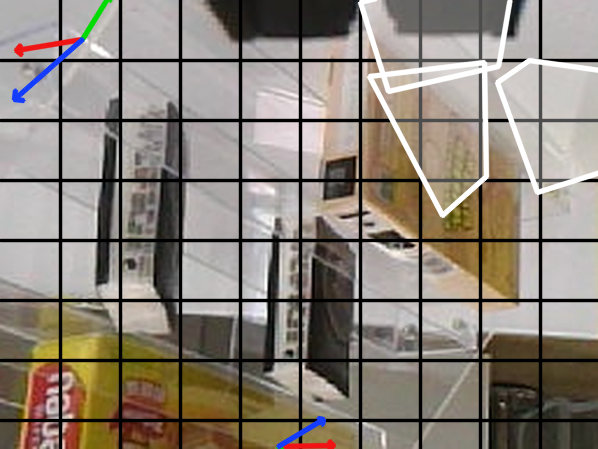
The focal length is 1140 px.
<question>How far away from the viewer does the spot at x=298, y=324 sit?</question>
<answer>It's 496 millimetres away.</answer>
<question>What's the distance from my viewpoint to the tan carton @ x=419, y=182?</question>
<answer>The camera is 510 millimetres from the tan carton @ x=419, y=182.</answer>
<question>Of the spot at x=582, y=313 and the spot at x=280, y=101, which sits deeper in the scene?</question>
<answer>The spot at x=582, y=313 is more distant.</answer>
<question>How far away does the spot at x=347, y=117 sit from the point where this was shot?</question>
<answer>About 487 millimetres.</answer>
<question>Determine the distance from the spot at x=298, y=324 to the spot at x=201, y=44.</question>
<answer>Just about 138 millimetres.</answer>
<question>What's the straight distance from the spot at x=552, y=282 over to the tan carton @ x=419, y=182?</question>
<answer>They're about 308 millimetres apart.</answer>
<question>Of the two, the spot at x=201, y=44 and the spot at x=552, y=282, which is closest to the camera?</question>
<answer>Should be the spot at x=201, y=44.</answer>
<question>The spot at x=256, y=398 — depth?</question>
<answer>539 millimetres or so.</answer>
